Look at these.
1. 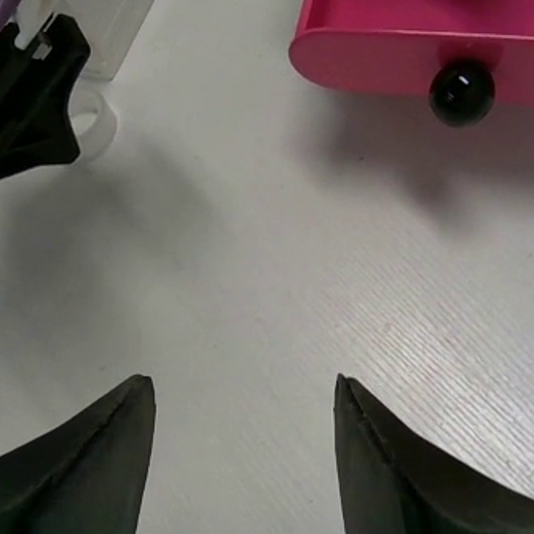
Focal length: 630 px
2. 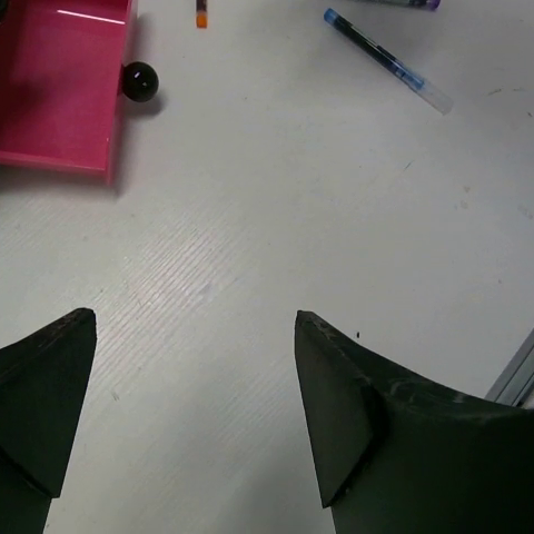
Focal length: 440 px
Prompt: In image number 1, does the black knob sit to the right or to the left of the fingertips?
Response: right

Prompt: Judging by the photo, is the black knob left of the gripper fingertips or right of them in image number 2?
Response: left

